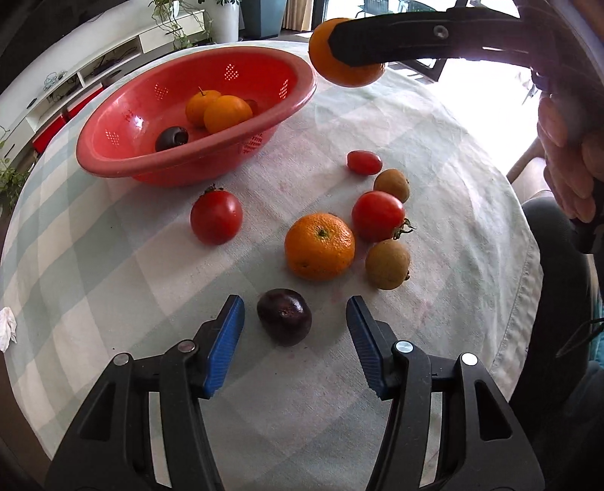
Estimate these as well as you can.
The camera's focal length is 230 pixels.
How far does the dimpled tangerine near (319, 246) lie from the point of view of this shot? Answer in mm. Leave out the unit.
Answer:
112
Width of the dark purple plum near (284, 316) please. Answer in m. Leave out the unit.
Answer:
0.024
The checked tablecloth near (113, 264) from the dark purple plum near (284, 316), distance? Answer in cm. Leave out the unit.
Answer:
12.6
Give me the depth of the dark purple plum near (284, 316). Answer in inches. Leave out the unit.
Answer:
4.0
